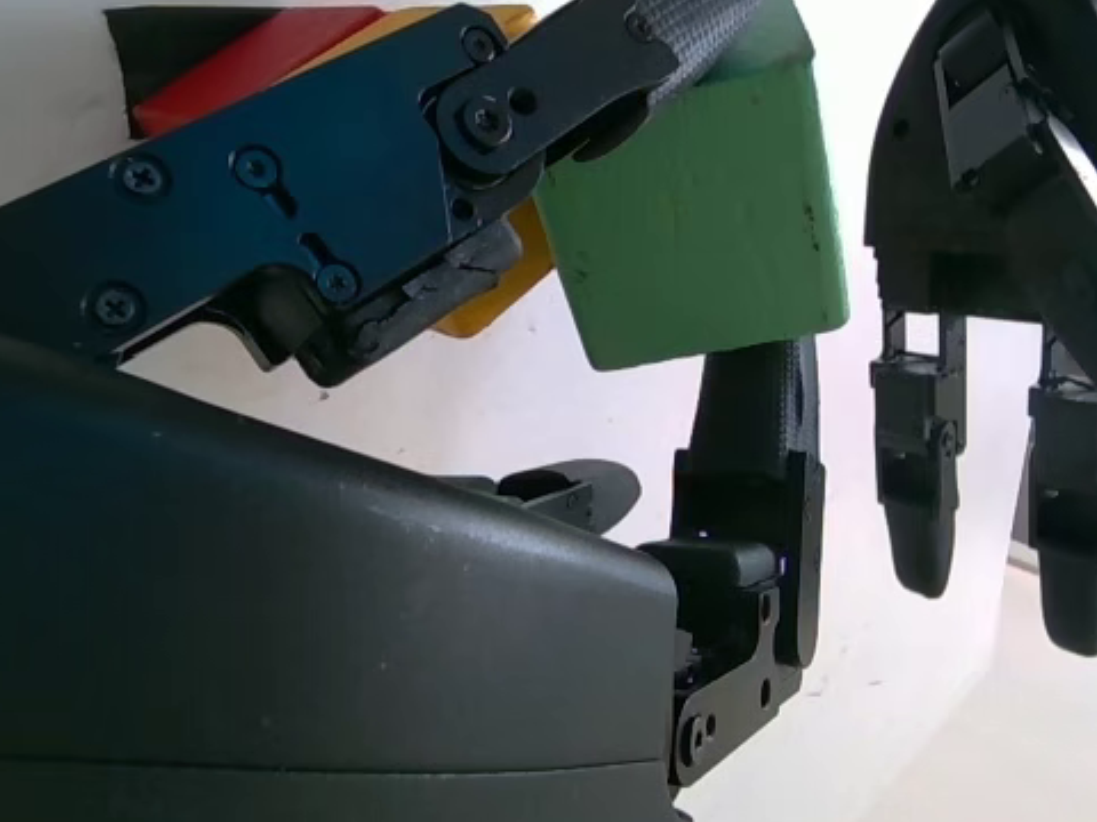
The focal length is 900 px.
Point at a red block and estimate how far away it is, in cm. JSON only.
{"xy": [295, 35], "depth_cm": 21.1}
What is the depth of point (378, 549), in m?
0.066
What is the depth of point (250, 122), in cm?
7.8
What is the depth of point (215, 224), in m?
0.076
